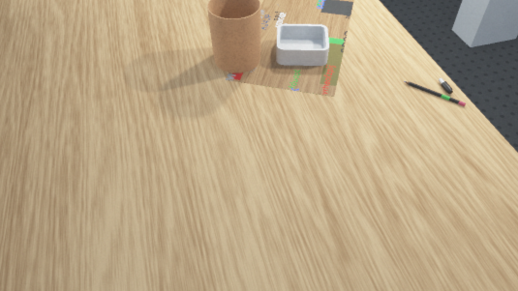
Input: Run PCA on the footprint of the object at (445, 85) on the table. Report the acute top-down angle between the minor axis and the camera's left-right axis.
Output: 13°
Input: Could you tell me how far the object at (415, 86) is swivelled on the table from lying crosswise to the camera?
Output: 35°
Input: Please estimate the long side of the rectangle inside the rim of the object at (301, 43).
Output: 9.5 cm
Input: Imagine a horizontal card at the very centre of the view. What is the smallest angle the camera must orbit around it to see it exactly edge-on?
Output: 48°
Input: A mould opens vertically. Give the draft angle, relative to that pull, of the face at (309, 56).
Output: 0°
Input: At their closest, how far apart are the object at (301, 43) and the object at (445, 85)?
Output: 22.1 cm
